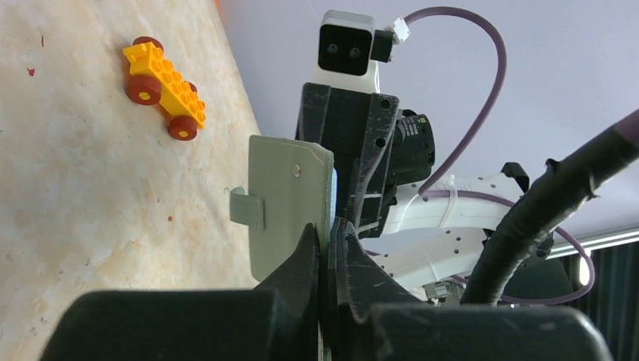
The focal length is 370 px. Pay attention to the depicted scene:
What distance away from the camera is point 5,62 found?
215 mm

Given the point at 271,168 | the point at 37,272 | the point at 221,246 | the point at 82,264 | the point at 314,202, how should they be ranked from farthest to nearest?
1. the point at 221,246
2. the point at 82,264
3. the point at 37,272
4. the point at 271,168
5. the point at 314,202

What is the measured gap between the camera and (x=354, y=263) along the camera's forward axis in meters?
0.099

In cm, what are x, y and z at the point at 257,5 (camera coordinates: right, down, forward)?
(-11.7, -33.3, 69.3)

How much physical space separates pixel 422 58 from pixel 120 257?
65.1 centimetres

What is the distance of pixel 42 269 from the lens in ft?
0.675

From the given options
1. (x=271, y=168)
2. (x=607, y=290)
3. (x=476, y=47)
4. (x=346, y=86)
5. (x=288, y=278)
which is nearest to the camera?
(x=288, y=278)

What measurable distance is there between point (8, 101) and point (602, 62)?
92.3cm

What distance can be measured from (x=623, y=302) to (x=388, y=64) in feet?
9.592

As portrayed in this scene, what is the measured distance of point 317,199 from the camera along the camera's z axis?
0.412 feet

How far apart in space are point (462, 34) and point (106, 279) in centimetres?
71.6

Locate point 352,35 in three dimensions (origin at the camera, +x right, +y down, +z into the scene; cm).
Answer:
(2.6, -11.1, 27.7)

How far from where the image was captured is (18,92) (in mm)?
218

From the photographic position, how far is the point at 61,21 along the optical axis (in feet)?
0.874

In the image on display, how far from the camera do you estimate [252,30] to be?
0.712 meters

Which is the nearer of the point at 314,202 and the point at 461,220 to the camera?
the point at 314,202

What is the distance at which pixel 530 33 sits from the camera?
696mm

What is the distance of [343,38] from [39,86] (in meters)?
0.207

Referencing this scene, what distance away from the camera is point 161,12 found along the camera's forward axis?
430 millimetres

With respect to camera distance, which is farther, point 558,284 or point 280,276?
point 558,284

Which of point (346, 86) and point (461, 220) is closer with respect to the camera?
point (346, 86)

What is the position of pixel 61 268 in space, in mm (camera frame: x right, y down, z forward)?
(-153, 52, 218)

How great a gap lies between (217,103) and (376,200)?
34.1 cm
